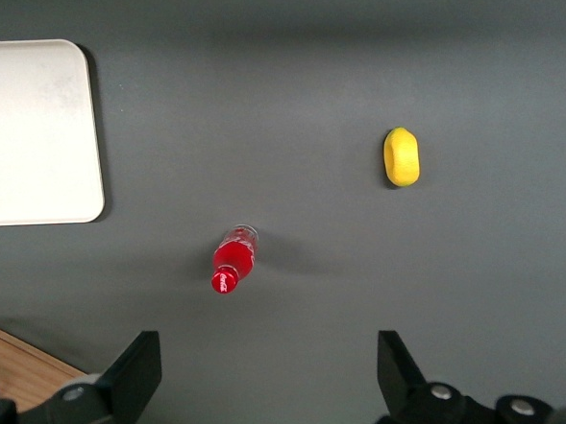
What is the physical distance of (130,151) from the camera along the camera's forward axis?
0.567m

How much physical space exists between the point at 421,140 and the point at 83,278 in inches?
22.90

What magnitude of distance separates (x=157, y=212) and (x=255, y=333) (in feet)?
0.837

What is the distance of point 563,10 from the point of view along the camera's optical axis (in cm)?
53.5

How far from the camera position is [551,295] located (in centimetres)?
61.0

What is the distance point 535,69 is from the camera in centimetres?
54.8

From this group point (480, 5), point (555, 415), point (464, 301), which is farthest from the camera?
point (464, 301)

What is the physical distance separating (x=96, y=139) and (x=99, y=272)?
0.213 metres

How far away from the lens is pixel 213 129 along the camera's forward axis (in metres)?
0.562

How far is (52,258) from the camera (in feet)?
1.955

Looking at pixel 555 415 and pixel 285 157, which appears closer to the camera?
pixel 555 415

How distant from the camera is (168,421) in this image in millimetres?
648

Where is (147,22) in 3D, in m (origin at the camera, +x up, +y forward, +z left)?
(0.276, 0.535, 0.196)

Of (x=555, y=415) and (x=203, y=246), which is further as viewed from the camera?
(x=203, y=246)

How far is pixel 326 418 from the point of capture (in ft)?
2.127

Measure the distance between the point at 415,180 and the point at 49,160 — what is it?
55.5cm

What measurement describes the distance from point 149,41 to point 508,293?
2.276 ft

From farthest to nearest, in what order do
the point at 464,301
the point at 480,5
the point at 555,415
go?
the point at 464,301
the point at 480,5
the point at 555,415

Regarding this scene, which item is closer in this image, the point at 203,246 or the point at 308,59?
the point at 308,59

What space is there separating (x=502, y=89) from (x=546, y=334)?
0.419 meters

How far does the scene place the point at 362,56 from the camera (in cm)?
54.5

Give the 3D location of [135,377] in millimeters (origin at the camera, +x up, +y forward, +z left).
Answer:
(-55, 122, 49)

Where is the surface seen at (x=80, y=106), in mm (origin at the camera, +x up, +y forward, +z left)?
(158, 555, 304)
